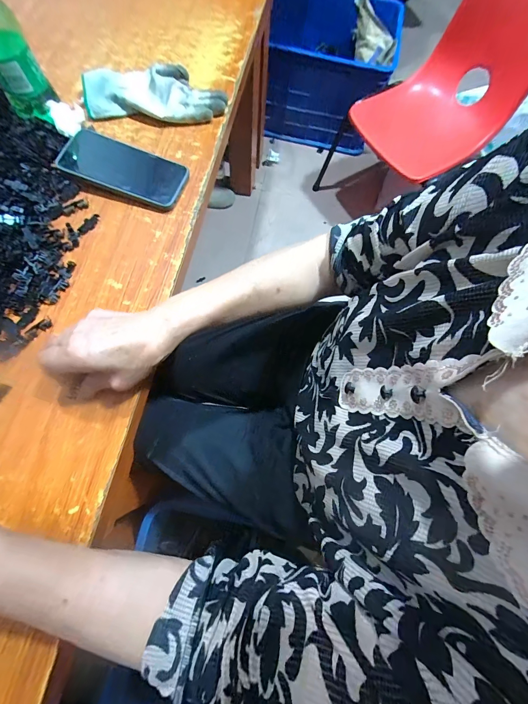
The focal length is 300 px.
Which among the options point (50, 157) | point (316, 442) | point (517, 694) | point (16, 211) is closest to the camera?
point (517, 694)

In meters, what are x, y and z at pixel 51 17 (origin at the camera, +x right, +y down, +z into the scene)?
(-0.371, -0.583, 0.523)

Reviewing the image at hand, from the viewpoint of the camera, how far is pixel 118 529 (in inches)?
23.84

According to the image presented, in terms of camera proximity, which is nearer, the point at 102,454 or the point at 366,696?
the point at 366,696

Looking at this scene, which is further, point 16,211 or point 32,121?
point 32,121

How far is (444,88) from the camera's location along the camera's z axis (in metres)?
1.047

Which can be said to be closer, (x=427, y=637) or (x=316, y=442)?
(x=427, y=637)

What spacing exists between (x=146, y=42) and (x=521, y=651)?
0.839 m

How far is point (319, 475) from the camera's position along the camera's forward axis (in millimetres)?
274

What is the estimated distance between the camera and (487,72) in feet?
3.463

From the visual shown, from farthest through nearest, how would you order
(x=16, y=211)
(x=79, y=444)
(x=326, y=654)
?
(x=16, y=211) → (x=79, y=444) → (x=326, y=654)

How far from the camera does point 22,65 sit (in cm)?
38.6

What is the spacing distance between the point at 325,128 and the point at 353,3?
0.504 metres

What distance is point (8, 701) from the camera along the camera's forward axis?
26.4cm

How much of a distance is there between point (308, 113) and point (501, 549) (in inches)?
61.55

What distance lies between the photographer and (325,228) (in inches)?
48.16

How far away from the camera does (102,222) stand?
0.406 meters

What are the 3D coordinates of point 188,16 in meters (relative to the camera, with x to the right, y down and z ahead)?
(-0.141, -0.631, 0.564)

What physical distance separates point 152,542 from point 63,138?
29.43 inches

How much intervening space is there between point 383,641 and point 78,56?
85.1cm

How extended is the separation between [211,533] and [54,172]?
0.735 metres

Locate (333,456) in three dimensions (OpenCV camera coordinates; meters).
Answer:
(0.061, 0.093, 0.266)

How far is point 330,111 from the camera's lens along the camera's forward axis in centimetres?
124.6
